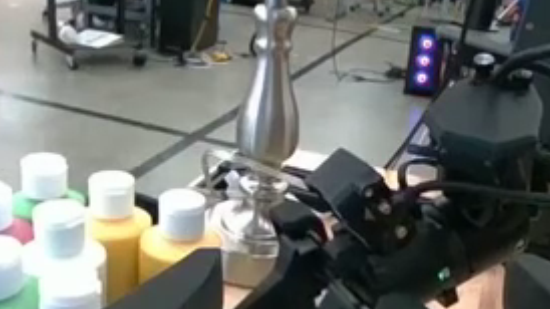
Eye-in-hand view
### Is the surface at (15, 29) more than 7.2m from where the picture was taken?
no

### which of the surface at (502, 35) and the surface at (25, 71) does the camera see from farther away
I'd go with the surface at (25, 71).

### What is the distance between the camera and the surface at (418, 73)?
I'd say 4.13m.

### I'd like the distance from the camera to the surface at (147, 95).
I'd estimate 3.78m.

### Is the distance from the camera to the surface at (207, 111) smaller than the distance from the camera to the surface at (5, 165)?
no

